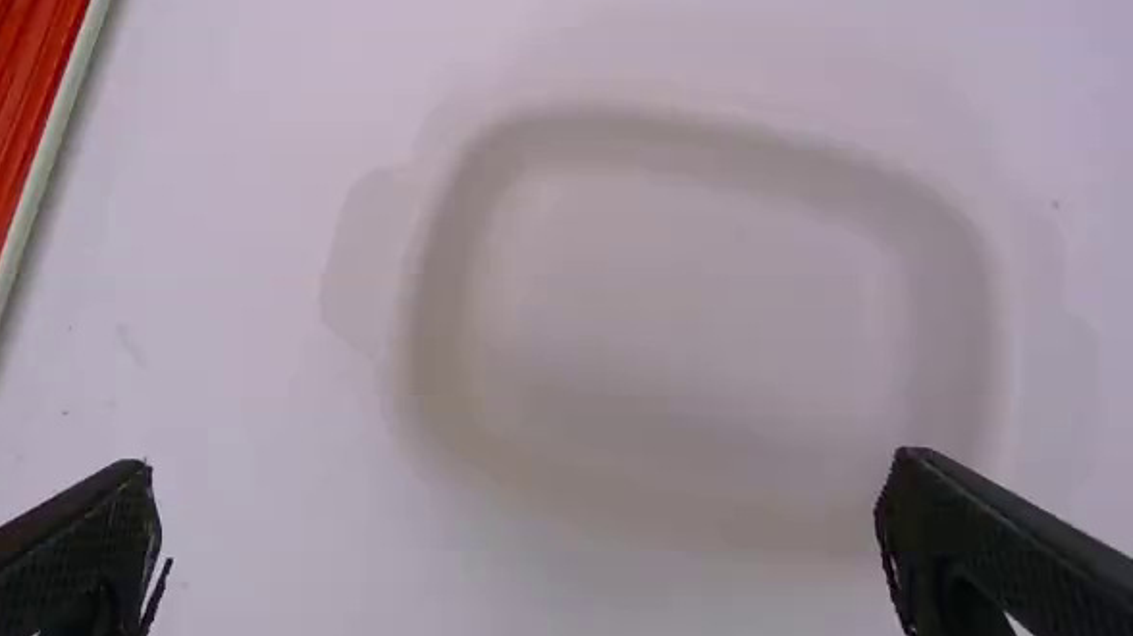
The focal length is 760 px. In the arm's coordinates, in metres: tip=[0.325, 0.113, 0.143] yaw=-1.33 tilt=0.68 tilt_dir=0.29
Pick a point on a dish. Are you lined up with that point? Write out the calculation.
Dish: pixel (671, 309)
Spot straight below the gripper: (546, 433)
Offset right in the picture ≈ 0.045 m
Offset up in the picture ≈ 0.042 m
Picture right, in the arm's axes = (cos(yaw), sin(yaw)) = (cos(-1.33), sin(-1.33)) = (0.238, -0.971)
Picture up, in the arm's axes = (-sin(yaw), cos(yaw)) = (0.971, 0.238)
Move = offset right · picture right + offset up · picture up = 0.045 · (0.238, -0.971) + 0.042 · (0.971, 0.238) = (0.051, -0.034) m
Target = tip + move = (0.325, 0.113) + (0.051, -0.034) = (0.376, 0.079) m
Length of the move = √(0.051² + (-0.034)²) = 0.061 m
Lined up (within 0.02 m)? 0.061 ≥ 0.02, so no
